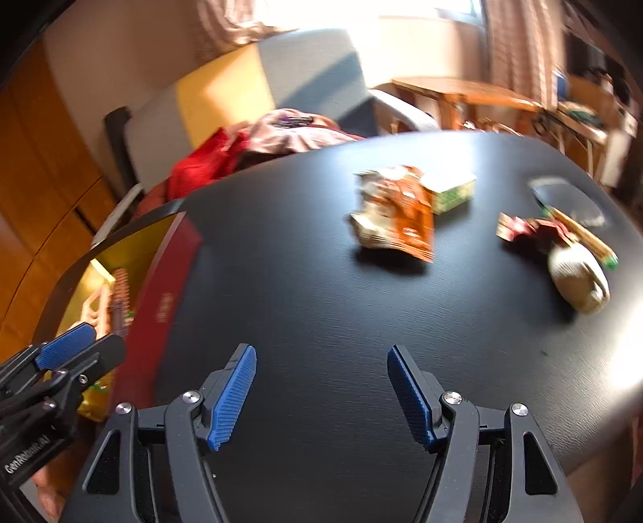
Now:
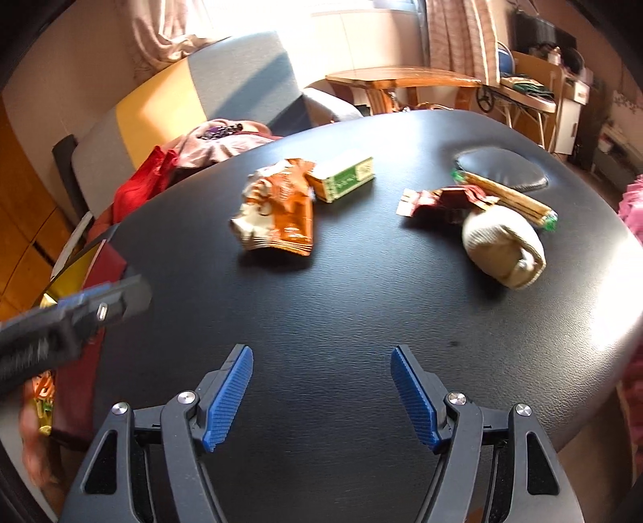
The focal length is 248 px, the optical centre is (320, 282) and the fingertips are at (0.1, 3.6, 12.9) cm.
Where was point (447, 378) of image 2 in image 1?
[528, 382]
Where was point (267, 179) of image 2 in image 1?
[393, 182]
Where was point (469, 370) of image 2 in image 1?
[550, 376]
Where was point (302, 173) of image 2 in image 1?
[417, 182]
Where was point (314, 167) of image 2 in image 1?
[421, 177]
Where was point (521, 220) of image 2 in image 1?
[592, 258]
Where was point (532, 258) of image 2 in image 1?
[600, 291]
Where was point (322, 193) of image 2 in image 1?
[430, 204]
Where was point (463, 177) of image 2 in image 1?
[550, 211]
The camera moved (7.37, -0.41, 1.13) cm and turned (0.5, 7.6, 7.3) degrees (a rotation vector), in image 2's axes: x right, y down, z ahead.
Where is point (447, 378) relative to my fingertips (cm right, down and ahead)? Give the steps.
In image 1: (528, 382)
Lens distortion: too large to triangulate
Estimated depth ≈ 12.6 cm
Right of the camera ≈ 7.6 cm
Down from the camera ≈ 5.8 cm
Offset = (right, down, depth) - fingertips = (7.6, 5.8, 12.6) - (0.1, 3.6, 12.9) = (7.5, 2.2, -0.3) cm
If I closed now, would that point be between the fingertips? no
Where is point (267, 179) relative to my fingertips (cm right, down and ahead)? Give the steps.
In image 1: (393, 182)
Lens distortion: too large to triangulate
Estimated depth ≈ 20.7 cm
Right of the camera ≈ -4.8 cm
Down from the camera ≈ -9.3 cm
Offset = (right, down, depth) - fingertips = (-4.8, -9.3, 20.7) - (0.1, 3.6, 12.9) = (-4.9, -12.9, 7.8) cm
If I closed now, would that point be between the fingertips? no
